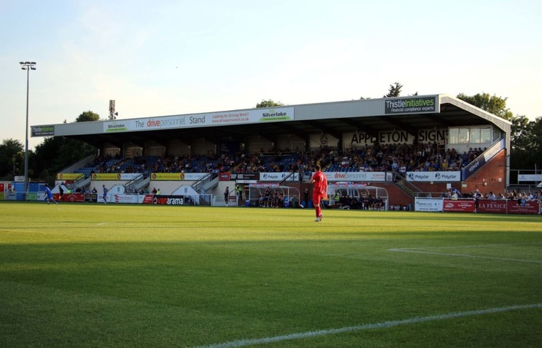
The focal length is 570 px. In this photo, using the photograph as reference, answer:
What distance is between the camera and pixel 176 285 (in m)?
7.80

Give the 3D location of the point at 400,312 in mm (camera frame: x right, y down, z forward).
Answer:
(1424, 1518, 6316)

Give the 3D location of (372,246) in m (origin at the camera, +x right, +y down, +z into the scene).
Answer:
(2.39, 1.70, 13.57)

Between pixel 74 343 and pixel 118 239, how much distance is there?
957 cm

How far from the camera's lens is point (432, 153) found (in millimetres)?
54312

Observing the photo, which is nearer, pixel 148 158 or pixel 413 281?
pixel 413 281

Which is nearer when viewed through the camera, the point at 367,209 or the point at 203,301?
the point at 203,301

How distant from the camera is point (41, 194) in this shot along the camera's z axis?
6438 centimetres

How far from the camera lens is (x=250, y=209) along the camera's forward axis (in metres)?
42.3

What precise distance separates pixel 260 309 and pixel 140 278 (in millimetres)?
2683

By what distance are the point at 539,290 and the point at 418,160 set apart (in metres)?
47.0

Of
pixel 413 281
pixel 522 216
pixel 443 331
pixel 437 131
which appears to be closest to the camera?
pixel 443 331

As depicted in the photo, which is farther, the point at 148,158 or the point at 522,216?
the point at 148,158

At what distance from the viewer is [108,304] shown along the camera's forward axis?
656 centimetres

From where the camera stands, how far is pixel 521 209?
42469 mm

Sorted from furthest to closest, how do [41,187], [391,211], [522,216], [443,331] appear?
[41,187] > [391,211] > [522,216] > [443,331]

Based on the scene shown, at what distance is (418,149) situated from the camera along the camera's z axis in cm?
5569

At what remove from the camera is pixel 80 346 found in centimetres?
495

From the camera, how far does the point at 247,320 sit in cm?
589

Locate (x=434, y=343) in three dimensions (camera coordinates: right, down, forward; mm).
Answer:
(1454, 1505, 5105)

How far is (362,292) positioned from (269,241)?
23.8 ft

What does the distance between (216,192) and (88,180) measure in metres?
20.2

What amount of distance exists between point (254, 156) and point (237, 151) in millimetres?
4636
